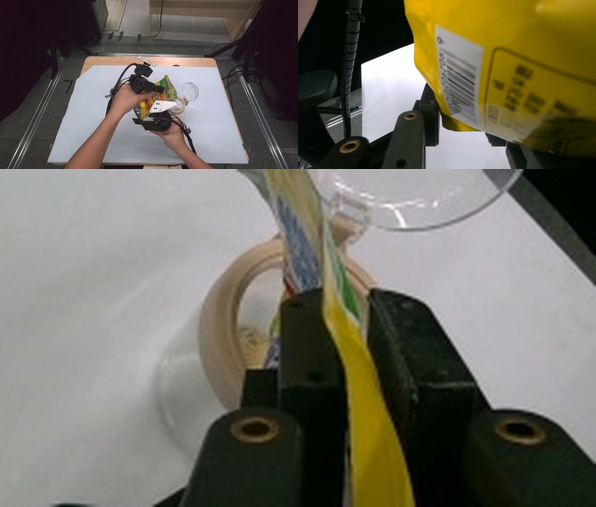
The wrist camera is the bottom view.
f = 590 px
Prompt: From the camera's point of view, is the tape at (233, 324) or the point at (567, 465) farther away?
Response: Farther: the tape at (233, 324)

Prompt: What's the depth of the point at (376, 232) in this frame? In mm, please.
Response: Roughly 373 millimetres from the viewpoint.

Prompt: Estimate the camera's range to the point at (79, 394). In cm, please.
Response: 26 centimetres.

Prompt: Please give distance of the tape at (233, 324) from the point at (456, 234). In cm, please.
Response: Close to 25 centimetres.

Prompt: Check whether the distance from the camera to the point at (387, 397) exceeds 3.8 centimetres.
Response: Yes.

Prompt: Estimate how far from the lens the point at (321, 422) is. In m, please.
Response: Around 0.08 metres.

